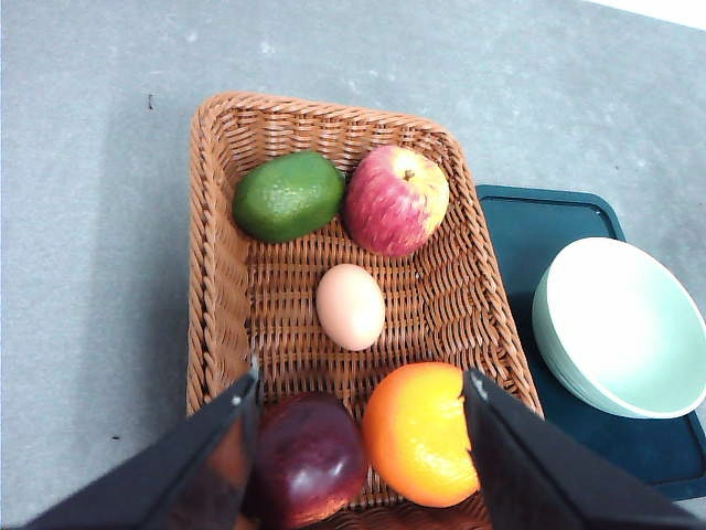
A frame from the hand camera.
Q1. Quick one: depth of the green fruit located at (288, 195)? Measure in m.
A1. Somewhere near 0.318m.

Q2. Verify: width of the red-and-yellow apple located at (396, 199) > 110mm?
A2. no

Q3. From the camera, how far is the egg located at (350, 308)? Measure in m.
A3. About 0.311m from the camera.

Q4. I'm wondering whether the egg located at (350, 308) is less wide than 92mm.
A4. yes

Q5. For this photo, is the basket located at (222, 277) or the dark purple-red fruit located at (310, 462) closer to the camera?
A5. Closer: the dark purple-red fruit

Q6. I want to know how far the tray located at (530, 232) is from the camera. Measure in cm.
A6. The depth is 45.6cm.

